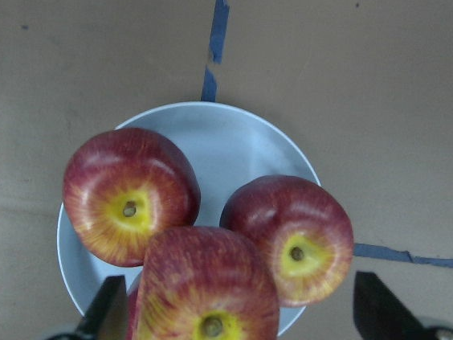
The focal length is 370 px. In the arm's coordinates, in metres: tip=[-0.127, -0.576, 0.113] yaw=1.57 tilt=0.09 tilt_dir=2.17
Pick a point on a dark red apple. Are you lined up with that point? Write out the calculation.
Dark red apple: pixel (207, 284)
Going straight down, the gripper lands at: (238, 284)
Offset right in the image ≈ -0.014 m
Offset up in the image ≈ 0.007 m
Image right, in the arm's axes = (cos(yaw), sin(yaw)) = (cos(1.57), sin(1.57)) = (0.001, 1.000)
Image up, in the arm's axes = (-sin(yaw), cos(yaw)) = (-1.000, 0.001)
Move = offset right × image right + offset up × image up = -0.014 × (0.001, 1.000) + 0.007 × (-1.000, 0.001) = (-0.007, -0.014) m
Target = tip + move = (-0.127, -0.576) + (-0.007, -0.014) = (-0.134, -0.590) m
Length of the move = √((-0.007)² + (-0.014)²) = 0.016 m
Lined up (within 0.02 m)? 0.016 < 0.02, so yes
